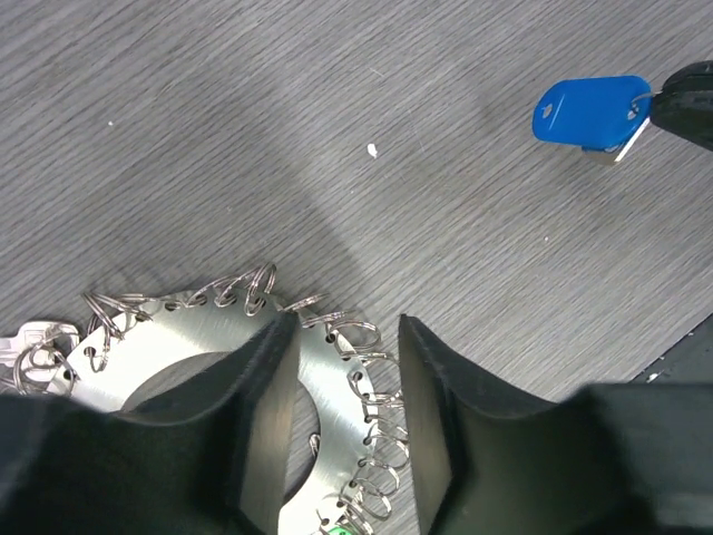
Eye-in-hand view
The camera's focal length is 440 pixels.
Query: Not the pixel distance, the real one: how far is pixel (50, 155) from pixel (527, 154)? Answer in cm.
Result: Looks like 19.0 cm.
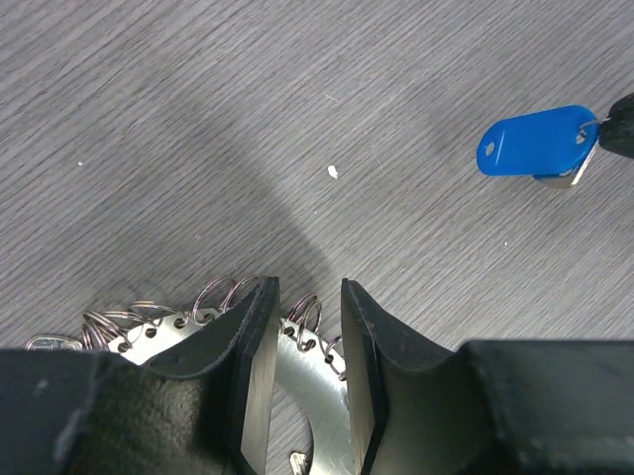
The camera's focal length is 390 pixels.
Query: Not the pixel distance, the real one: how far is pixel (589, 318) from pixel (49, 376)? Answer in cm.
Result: Looks like 25.3 cm.
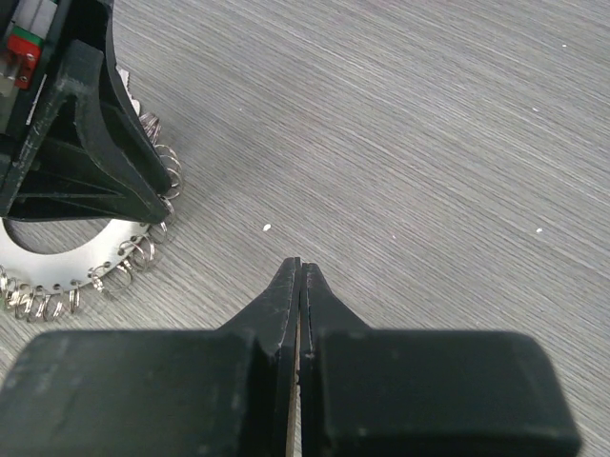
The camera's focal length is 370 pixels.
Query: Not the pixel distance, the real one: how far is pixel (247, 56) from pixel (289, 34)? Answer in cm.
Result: Looks like 3.9 cm.
